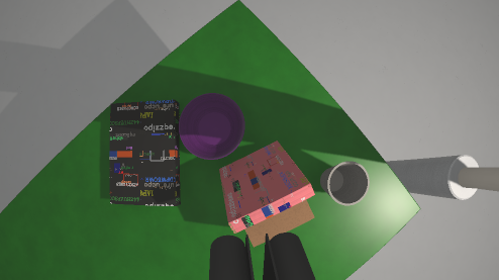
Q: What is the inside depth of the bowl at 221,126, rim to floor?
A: 1.4 inches
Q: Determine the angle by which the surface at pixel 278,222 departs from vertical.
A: 90 degrees
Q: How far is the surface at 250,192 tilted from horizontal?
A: 64 degrees
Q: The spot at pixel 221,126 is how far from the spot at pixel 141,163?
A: 6.3 inches
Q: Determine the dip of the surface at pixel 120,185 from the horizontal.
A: 0 degrees
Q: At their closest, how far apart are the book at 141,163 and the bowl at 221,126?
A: 0.5 inches
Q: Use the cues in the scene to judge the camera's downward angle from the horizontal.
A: 85 degrees
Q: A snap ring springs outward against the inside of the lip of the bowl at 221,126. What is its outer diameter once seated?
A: 4.4 inches
